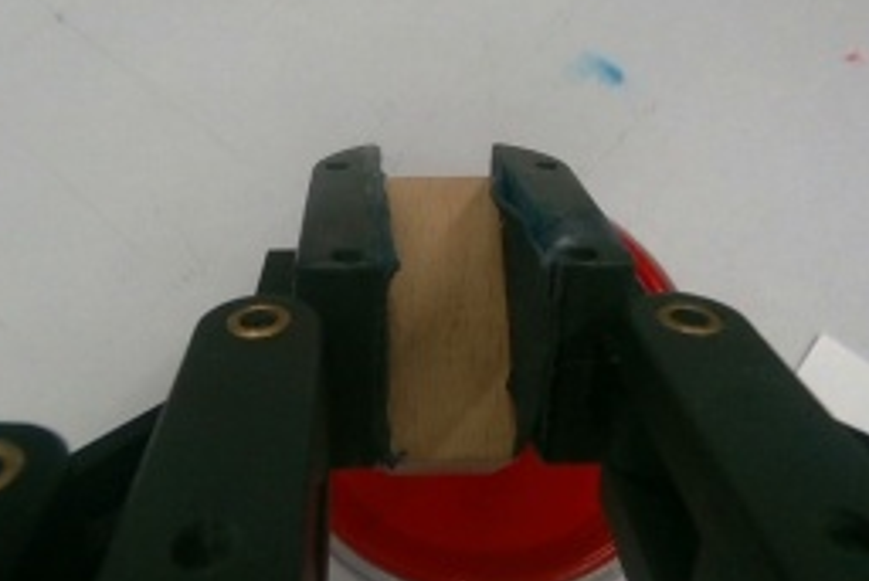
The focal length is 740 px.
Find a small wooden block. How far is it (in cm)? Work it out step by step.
Pixel: (449, 358)
Edge pixels: (451, 178), (451, 470)
Size in pixels = 470 - 178 = 292 px
Physical size ≈ 3.9 cm
Depth = focal length × physical size / size in pixels = 740 × 3.9 / 292 = 9.9 cm
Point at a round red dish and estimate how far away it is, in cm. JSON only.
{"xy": [500, 535], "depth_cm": 11.9}
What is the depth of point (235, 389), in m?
0.07
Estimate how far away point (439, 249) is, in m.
0.10
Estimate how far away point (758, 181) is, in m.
0.16
